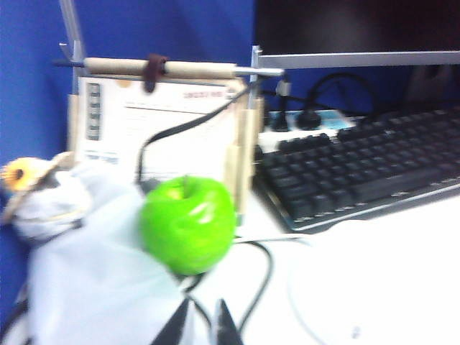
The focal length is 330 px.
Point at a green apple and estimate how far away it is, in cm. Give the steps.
Pixel: (188, 223)
Edges: (182, 275), (193, 176)
Size in the image = √((193 - 182)² + (275 - 176)²) = 100 px
True size ≈ 8.0 cm
Distance from the camera = focal length × true size / size in the image = 330 × 8.0 / 100 = 26.4 cm
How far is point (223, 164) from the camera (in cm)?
32.8
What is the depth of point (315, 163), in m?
0.372
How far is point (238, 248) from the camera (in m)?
0.311
